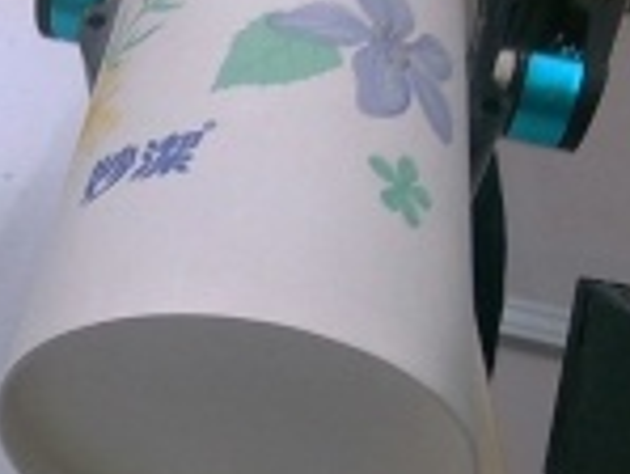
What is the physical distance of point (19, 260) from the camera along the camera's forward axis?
12.37 inches

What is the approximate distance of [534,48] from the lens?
180 mm

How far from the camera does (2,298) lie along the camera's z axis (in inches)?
11.67

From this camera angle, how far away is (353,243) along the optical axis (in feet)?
0.285

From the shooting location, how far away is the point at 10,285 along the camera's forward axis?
30.3 centimetres

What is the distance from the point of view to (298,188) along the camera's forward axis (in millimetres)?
89

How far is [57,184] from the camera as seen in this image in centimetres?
35.5
